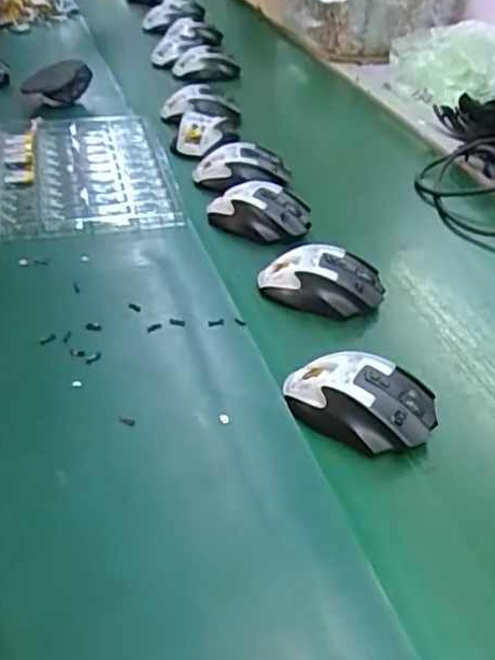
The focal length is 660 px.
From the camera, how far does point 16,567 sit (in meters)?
0.373

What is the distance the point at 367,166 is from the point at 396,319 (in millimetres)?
673

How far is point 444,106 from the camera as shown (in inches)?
39.34

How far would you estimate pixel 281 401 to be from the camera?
506mm

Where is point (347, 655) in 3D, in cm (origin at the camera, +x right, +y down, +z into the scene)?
(5.4, 17.6, 33.7)

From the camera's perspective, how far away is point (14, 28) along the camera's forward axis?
4.486 feet

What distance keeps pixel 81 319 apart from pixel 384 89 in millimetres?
773

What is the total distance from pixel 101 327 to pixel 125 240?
0.522ft

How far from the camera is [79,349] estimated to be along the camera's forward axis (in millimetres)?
551

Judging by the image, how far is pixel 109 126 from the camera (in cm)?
92.0

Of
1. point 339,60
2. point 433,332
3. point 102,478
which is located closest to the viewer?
point 102,478

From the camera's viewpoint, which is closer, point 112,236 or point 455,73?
point 112,236

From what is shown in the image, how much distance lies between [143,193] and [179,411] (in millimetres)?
373

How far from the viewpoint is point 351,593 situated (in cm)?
37.0

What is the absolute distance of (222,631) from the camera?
0.348 metres

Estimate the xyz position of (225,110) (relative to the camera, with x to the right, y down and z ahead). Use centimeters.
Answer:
(-3.1, -32.0, 101.4)

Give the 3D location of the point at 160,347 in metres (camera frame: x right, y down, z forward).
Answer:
(-0.072, 0.016, 0.554)

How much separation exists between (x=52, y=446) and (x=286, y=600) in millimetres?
197

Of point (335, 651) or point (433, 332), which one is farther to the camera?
point (433, 332)

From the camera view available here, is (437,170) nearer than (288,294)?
No

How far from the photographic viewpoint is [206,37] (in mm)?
1311

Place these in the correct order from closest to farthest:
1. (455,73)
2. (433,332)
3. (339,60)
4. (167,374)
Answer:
(167,374) < (433,332) < (455,73) < (339,60)

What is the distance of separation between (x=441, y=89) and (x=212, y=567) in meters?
0.903
